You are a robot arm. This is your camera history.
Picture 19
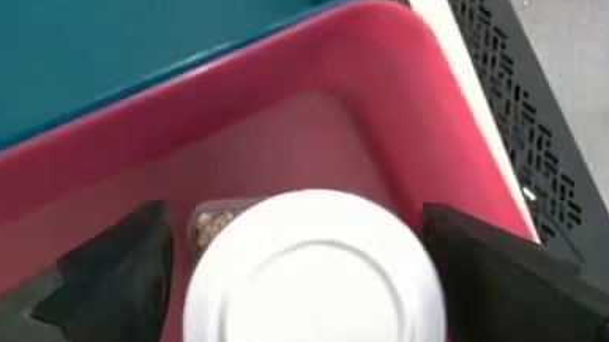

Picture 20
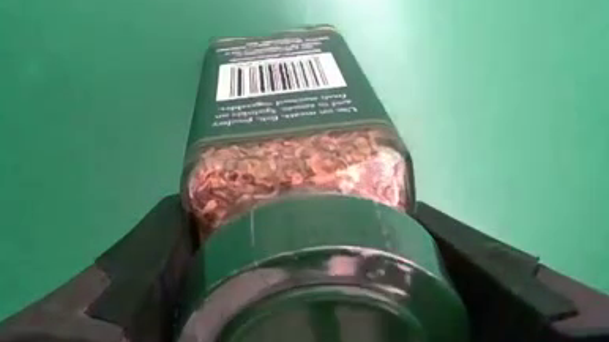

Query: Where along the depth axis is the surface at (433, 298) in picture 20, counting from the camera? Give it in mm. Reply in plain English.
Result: Around 72 mm.
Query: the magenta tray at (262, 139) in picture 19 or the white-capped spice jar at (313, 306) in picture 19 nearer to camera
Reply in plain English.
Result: Looks like the white-capped spice jar.
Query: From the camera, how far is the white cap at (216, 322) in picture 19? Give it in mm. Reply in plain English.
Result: Looks like 83 mm.
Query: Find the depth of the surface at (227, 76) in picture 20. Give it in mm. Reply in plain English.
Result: Estimated at 115 mm.
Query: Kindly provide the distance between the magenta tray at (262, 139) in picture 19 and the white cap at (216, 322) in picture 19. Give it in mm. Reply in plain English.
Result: ~114 mm
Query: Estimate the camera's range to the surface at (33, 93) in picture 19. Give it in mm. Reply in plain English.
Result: That's 178 mm.
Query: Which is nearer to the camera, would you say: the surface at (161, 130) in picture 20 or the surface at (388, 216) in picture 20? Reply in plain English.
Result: That would be the surface at (388, 216) in picture 20.
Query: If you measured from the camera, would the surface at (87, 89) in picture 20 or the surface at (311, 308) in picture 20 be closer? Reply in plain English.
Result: Should be the surface at (311, 308) in picture 20.
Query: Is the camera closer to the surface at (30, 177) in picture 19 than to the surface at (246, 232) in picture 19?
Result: Nope.
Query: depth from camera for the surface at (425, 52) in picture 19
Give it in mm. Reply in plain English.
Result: The depth is 138 mm.
